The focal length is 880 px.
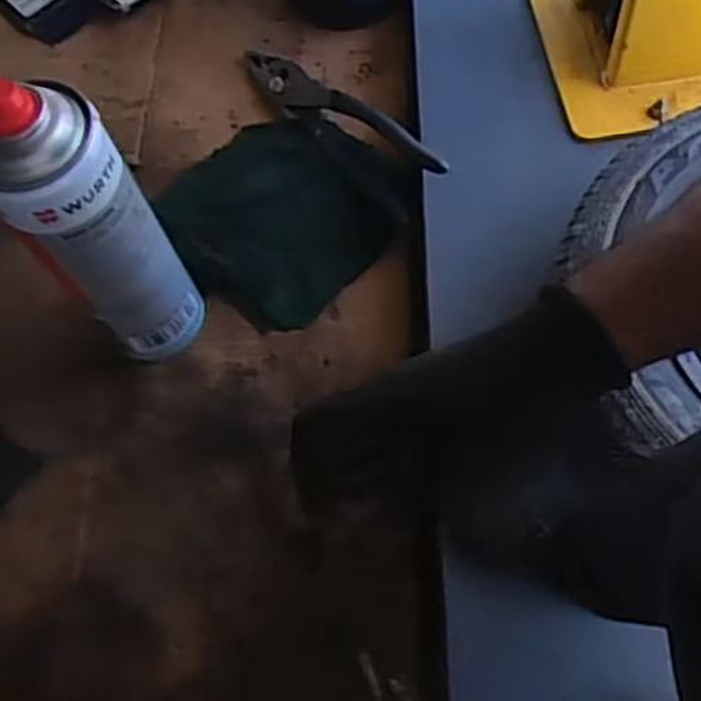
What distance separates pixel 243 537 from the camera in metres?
0.517

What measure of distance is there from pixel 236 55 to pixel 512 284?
890 millimetres

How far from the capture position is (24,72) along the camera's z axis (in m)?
0.697

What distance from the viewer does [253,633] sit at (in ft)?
1.627

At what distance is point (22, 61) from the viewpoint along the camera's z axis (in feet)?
2.282

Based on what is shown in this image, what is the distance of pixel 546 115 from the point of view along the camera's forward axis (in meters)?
1.603

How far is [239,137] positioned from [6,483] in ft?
0.917

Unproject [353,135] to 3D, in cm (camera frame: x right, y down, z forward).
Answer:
(0.2, -15.5, 62.7)

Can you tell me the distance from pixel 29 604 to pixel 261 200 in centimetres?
28.4

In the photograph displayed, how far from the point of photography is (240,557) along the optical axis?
20.18 inches

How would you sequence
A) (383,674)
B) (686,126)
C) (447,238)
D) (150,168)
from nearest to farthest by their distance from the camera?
(383,674), (150,168), (686,126), (447,238)

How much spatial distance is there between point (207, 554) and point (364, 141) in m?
0.302

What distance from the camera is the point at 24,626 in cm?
51.0

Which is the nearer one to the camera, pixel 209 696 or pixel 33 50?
pixel 209 696

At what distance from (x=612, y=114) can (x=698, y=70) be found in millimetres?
174

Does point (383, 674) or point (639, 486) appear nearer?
point (383, 674)

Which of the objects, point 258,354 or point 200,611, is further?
point 258,354

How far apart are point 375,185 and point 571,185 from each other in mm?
1014

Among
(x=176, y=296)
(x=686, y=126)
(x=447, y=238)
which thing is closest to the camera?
(x=176, y=296)

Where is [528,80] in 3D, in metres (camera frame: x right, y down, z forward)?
(0.342, -0.520, 1.642)

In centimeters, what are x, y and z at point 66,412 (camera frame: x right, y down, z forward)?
(-17.6, 3.8, 56.2)

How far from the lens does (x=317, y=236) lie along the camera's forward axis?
1.913ft

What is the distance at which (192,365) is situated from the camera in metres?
0.569
